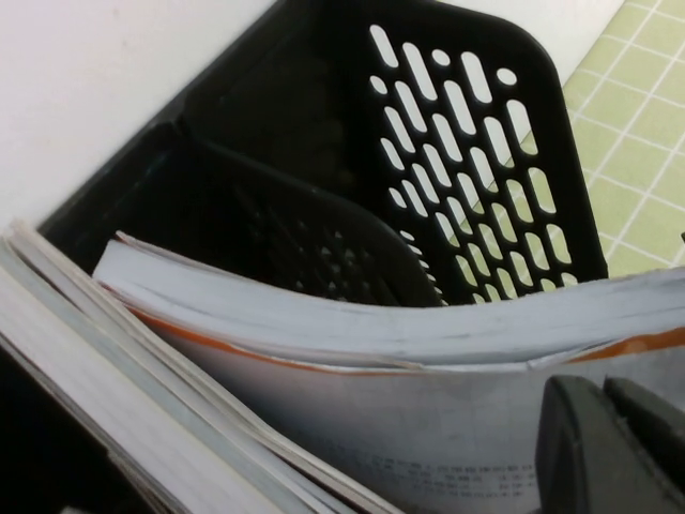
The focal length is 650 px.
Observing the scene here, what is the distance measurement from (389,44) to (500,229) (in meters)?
0.101

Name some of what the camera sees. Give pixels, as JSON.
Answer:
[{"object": "book", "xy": [385, 332]}]

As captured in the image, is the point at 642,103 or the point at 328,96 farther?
the point at 642,103

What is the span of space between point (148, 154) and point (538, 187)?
159 mm

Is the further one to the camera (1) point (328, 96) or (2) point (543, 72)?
(1) point (328, 96)

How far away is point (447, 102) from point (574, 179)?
0.183 feet

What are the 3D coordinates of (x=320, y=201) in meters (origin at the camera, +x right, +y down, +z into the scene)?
(-0.007, -0.018, 0.190)

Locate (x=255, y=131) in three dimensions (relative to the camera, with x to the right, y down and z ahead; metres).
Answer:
(-0.034, -0.050, 0.247)

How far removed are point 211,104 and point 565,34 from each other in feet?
1.316

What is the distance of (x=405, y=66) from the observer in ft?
0.821

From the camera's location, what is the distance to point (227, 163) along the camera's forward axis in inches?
8.31

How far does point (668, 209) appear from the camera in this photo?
1.678ft

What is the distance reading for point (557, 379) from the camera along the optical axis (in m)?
0.113

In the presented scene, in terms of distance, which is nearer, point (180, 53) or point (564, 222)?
point (180, 53)

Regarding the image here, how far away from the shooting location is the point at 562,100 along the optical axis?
218mm

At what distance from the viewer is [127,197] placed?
0.212 meters

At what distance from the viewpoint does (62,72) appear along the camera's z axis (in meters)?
0.175

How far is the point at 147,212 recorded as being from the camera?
8.71 inches
